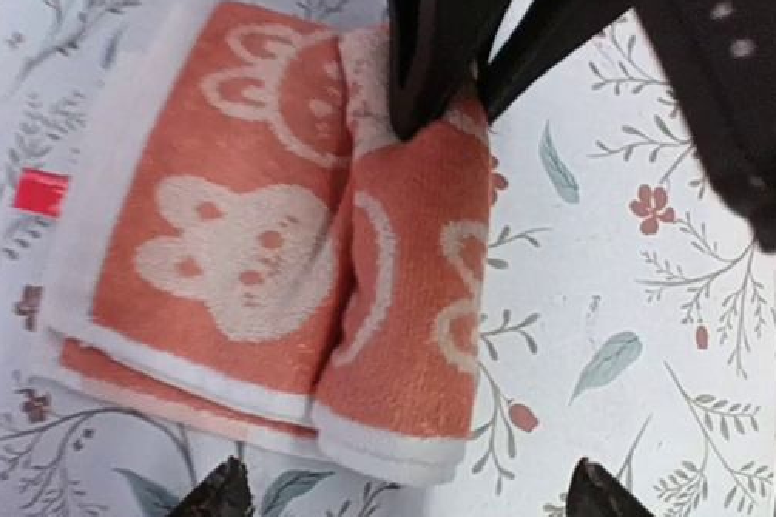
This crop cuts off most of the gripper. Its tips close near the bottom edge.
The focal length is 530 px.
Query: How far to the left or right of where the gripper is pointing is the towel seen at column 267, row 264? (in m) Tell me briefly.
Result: Just about 0.041m left.
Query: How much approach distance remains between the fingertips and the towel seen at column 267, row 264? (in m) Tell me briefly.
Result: About 0.065m, forward only.
